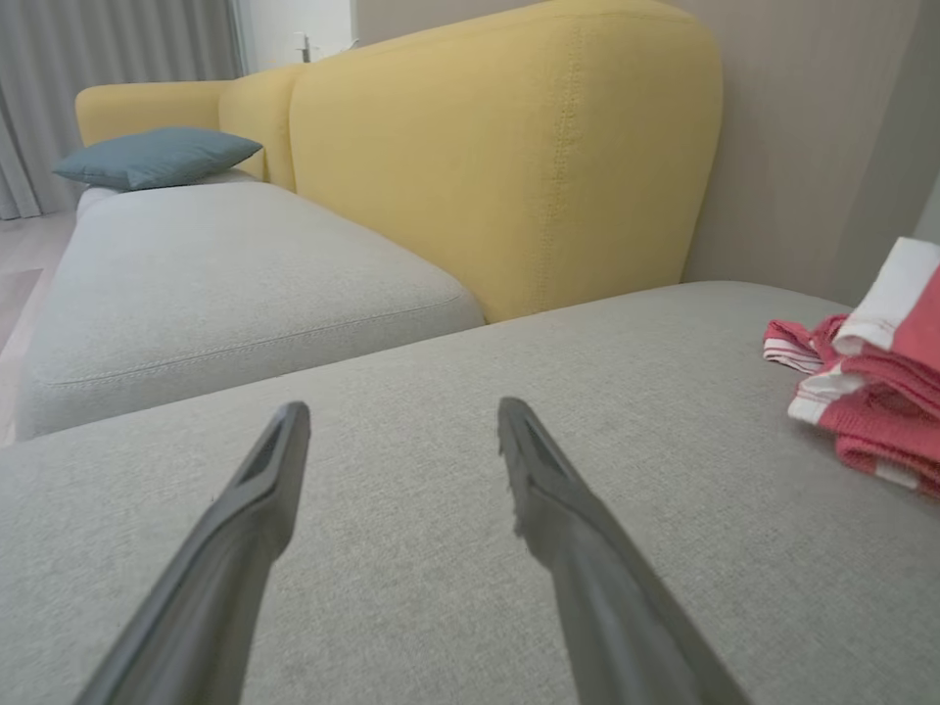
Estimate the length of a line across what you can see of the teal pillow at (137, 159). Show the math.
True size ~ 65.6 cm
Edges: (54, 168), (260, 147)
Apparent size = sqrt((260 - 54)**2 + (168 - 147)**2) = 207 px
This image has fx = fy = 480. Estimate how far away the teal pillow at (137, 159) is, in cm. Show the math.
Distance = focal length * true size / apparent size = 480 * 65.6 / 207 = 152.1 cm
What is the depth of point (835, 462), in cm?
25.8
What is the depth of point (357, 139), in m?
0.983
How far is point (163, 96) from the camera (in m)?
2.254
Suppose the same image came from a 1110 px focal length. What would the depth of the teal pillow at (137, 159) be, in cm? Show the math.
Distance = focal length * true size / apparent size = 1110 * 65.6 / 207 = 351.8 cm
